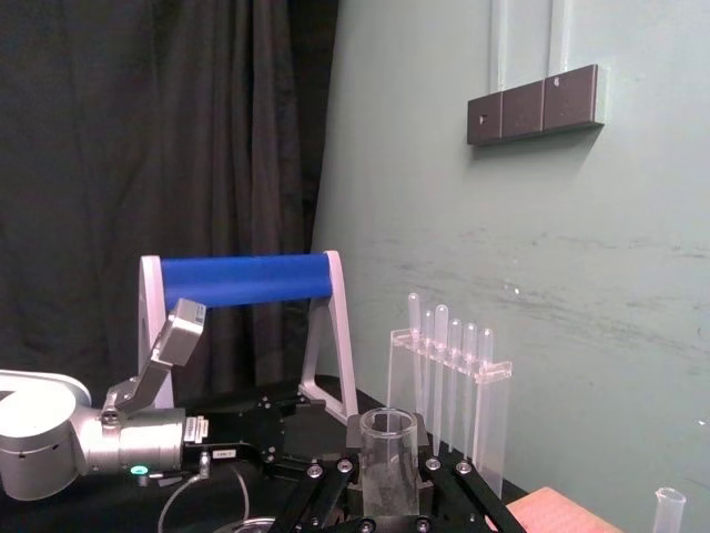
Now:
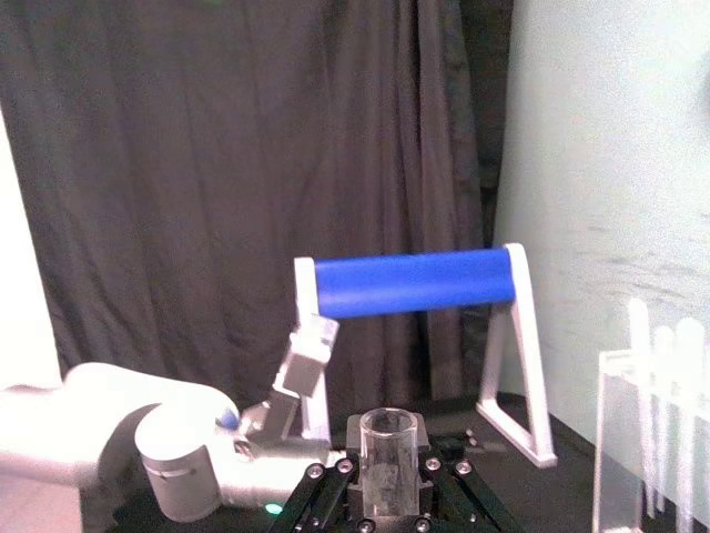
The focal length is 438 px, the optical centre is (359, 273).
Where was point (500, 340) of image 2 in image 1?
[319, 330]
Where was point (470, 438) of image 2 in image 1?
[300, 398]
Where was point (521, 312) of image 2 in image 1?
[337, 305]
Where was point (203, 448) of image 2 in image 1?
[67, 422]
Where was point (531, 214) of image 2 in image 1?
[343, 226]
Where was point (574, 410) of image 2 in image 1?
[373, 390]
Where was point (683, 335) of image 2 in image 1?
[439, 314]
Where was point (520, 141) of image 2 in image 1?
[336, 162]
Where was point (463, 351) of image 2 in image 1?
[285, 343]
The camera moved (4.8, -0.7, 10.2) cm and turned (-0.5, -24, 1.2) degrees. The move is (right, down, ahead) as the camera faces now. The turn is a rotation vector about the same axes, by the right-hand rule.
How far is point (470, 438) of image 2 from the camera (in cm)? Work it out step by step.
Match in image 1: (300, 398)
Lens distortion: small
With the camera's turn undone = (300, 398) rotated by (0.5, 24, -1.2) degrees = (490, 397)
Parallax in y = 397 − 438 = -41 px
Pixels from centre = 397 − 273 = 124 px
Depth = (focal length × move down − pixels from centre × move ahead) ÷ parallax = (438 × (-0.7) − 124 × 10.2) ÷ (-41) = (-306.6 − 1264.8) ÷ (-41) = -1571.4 ÷ (-41) = 38.3 cm
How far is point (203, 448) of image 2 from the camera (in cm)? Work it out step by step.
Match in image 1: (67, 422)
Lens distortion: small
With the camera's turn undone = (67, 422) rotated by (0.5, 24, -1.2) degrees = (287, 398)
Parallax in x = 287 − 203 = 84 px
Pixels from centre = 287 − 359 = -72 px
Depth = (focal length × move right − pixels from centre × move ahead) ÷ parallax = (438 × 4.8 − (-72) × 10.2) ÷ 84 = (2102.4 − (-734.4)) ÷ 84 = 2836.8 ÷ 84 = 33.8 cm
